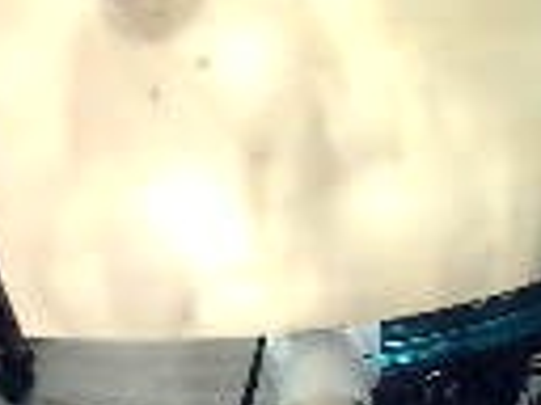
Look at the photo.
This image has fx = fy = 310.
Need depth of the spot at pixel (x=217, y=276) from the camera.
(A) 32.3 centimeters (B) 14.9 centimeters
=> A
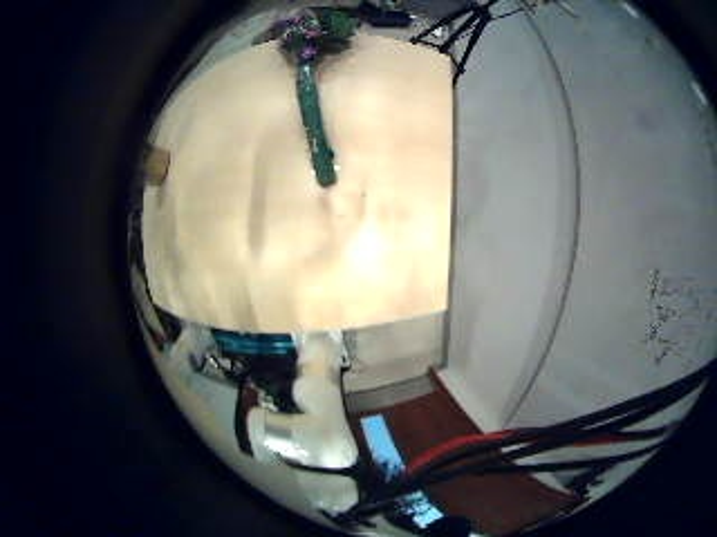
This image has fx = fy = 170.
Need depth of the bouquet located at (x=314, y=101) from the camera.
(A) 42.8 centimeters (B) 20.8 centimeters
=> B
